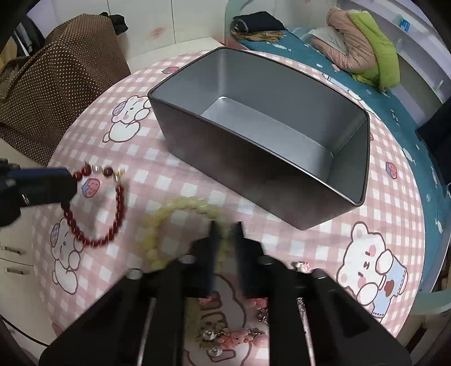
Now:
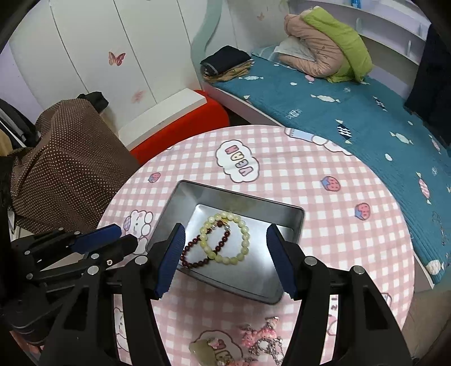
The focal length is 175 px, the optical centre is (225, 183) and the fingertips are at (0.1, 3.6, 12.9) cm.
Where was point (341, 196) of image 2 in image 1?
[374, 146]
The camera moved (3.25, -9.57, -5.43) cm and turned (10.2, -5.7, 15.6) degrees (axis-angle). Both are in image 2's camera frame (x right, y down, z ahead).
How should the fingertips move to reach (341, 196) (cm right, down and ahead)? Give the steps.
Same point in image 1: (374, 146)
Lens distortion: too large to triangulate
Depth by eye ≈ 21.4 cm
Right of the camera ≈ 17.0 cm
Down from the camera ≈ 1.9 cm
Offset = (right, down, depth) − fingertips = (17.0, 1.9, 21.4) − (0.1, 3.6, 12.9) = (16.9, -1.7, 8.5) cm
Between the fingers? no
